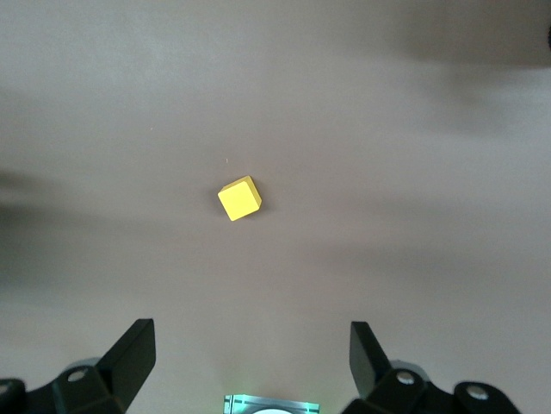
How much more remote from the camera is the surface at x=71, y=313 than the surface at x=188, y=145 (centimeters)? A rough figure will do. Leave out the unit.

9

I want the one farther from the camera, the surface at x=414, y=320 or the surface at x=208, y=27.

surface at x=414, y=320

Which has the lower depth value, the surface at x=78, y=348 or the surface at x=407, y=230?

surface at x=407, y=230

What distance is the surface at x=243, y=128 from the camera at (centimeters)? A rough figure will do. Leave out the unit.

53

